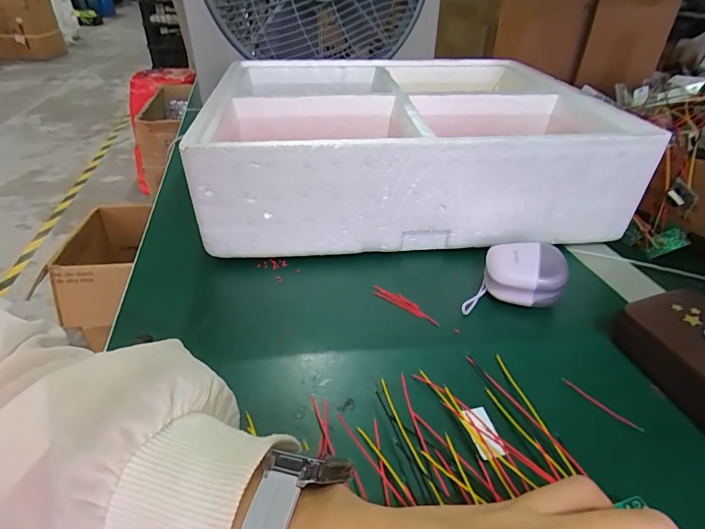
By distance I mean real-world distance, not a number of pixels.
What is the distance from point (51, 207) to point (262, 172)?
2038 millimetres

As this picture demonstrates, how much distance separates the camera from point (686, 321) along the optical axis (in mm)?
263

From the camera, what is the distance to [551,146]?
32.3 cm

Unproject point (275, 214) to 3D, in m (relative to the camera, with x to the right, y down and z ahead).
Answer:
(-0.063, -0.041, 0.332)

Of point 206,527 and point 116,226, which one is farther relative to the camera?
point 116,226

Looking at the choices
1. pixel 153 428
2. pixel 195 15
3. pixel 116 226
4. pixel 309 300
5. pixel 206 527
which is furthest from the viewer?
pixel 116 226

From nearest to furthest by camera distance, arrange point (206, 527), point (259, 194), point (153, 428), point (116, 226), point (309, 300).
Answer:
point (206, 527), point (153, 428), point (259, 194), point (309, 300), point (116, 226)

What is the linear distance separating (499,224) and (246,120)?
276 millimetres

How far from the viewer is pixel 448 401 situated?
0.794 ft

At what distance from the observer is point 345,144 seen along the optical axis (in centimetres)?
30.5

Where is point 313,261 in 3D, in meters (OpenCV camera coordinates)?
(-0.035, -0.002, 0.367)

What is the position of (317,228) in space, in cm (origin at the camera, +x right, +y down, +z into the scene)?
(-2.9, -3.0, 34.1)

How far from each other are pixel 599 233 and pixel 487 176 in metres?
0.132

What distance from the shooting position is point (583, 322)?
31.2cm

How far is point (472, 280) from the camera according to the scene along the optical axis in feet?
1.253

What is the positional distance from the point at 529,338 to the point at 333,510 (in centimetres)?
21.3

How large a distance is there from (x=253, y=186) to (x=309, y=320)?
0.139 meters

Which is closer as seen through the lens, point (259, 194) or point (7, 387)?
point (7, 387)

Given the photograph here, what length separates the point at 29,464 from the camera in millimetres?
163

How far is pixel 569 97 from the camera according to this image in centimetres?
43.9

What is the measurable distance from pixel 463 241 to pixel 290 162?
6.66 inches

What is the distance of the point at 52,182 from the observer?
2.022m
